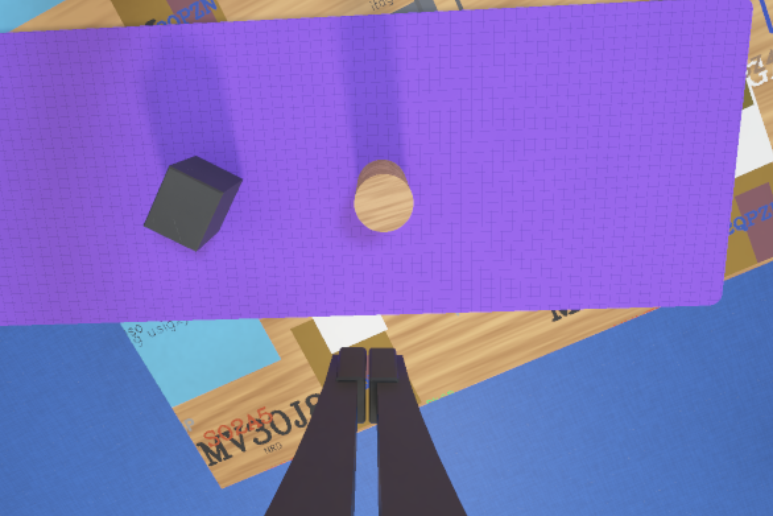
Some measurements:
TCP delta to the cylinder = Right 10 millimetres, then up 3 millimetres, then forward 232 millimetres
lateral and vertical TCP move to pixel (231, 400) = Left 125 millimetres, then down 202 millimetres
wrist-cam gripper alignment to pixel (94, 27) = Left 218 millimetres, then up 125 millimetres
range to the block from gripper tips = 279 millimetres
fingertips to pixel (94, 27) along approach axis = 311 millimetres
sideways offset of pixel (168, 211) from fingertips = Left 146 millimetres
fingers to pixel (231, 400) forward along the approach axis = 316 millimetres
